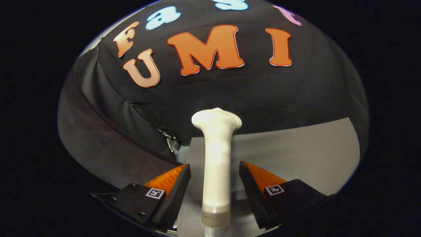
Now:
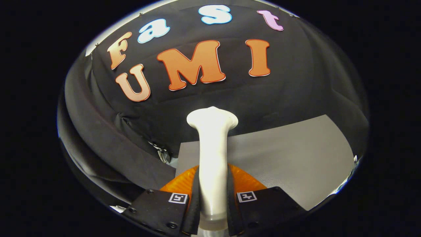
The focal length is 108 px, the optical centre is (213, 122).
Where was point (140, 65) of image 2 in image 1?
[149, 50]
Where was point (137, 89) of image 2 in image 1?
[146, 75]
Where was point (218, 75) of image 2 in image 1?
[236, 60]
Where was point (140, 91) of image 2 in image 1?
[149, 76]
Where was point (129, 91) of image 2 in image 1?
[138, 76]
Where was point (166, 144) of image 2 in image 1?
[176, 132]
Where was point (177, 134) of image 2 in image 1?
[187, 122]
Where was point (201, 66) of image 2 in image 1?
[217, 51]
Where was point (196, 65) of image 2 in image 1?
[211, 50]
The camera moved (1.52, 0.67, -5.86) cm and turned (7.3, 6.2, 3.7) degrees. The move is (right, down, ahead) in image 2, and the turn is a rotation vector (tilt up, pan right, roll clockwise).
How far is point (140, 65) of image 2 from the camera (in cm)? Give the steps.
Match in image 1: (149, 50)
Lens distortion: too large to triangulate
Depth by eye: about 49.4 cm
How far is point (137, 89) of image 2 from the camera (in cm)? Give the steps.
Match in image 1: (146, 75)
Lens distortion: too large to triangulate
Depth by eye: about 62.7 cm
